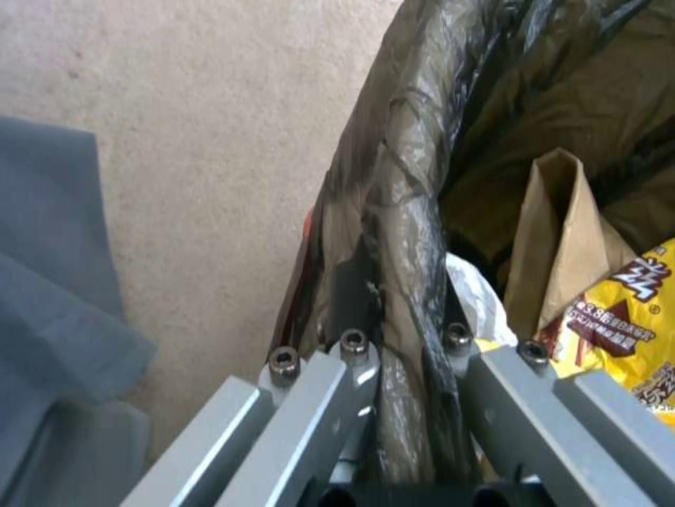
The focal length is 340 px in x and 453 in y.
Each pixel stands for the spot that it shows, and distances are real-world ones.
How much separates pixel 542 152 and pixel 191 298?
1.180 ft

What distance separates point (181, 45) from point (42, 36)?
0.192 meters

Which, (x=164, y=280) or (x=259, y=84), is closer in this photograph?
(x=164, y=280)

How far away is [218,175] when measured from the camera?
1.439ft

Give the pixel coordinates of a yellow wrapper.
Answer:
(626, 317)

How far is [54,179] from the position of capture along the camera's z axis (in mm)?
206

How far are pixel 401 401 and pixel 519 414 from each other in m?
0.029

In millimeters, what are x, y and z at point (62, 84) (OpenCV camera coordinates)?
(-375, -176, 462)

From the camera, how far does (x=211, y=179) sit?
436mm

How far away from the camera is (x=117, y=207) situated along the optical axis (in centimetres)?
41.9

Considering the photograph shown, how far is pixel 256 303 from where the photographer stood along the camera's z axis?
401 millimetres

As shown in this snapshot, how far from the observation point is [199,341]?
1.260 feet

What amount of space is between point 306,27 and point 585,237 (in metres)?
0.435

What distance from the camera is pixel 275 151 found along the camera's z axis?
17.87 inches

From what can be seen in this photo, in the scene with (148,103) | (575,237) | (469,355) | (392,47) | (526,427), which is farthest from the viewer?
(148,103)

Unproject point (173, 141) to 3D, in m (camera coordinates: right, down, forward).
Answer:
(-0.216, -0.113, 0.447)

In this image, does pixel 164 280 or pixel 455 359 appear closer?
pixel 455 359

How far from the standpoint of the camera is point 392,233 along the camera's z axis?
109 millimetres
